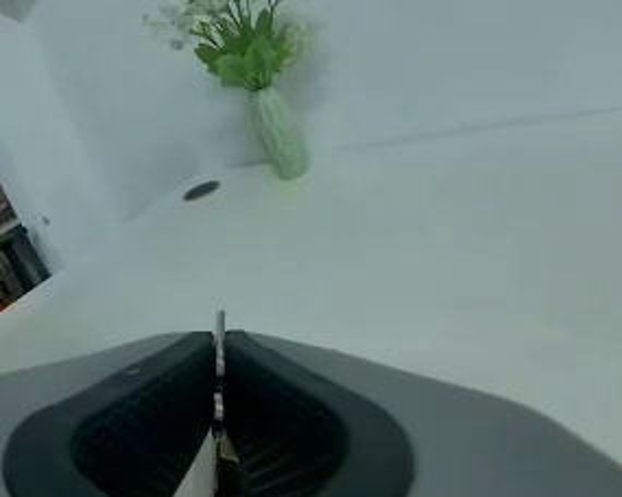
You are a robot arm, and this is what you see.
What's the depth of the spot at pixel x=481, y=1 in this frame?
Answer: I'd estimate 29.9 cm.
